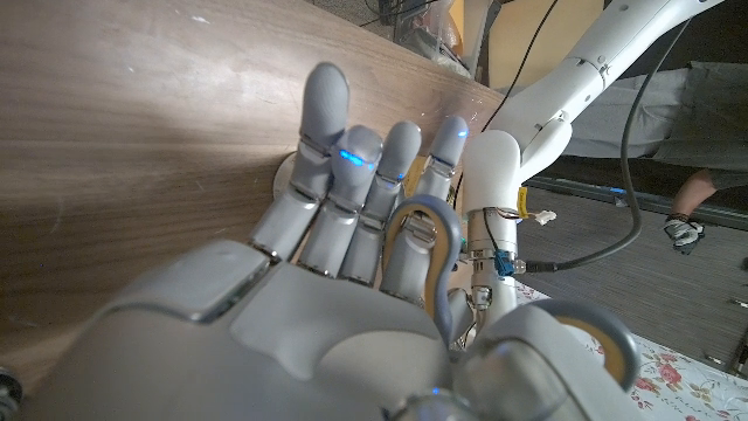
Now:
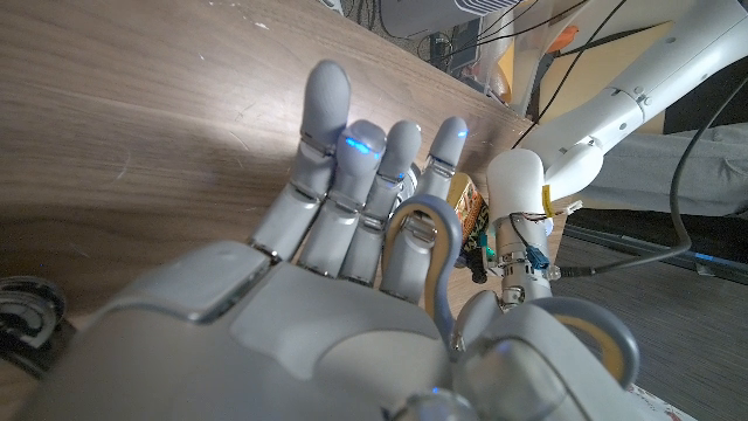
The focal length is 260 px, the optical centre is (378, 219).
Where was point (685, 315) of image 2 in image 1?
[606, 241]
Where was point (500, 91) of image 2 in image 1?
[452, 43]
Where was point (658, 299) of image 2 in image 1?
[587, 231]
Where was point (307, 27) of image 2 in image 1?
[255, 15]
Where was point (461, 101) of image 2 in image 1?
[423, 77]
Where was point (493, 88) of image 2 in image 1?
[445, 40]
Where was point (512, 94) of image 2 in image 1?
[463, 45]
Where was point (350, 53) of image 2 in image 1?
[307, 40]
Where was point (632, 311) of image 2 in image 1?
[567, 244]
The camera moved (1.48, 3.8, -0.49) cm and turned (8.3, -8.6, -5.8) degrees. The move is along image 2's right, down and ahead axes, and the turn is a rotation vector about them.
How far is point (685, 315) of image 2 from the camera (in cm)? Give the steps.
In image 1: (606, 241)
Lens distortion: small, but non-square pixels can throw off triangulation
Depth ≈ 139.0 cm
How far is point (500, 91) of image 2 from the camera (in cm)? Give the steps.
In image 1: (452, 43)
Lens distortion: small, but non-square pixels can throw off triangulation
Depth ≈ 164.8 cm
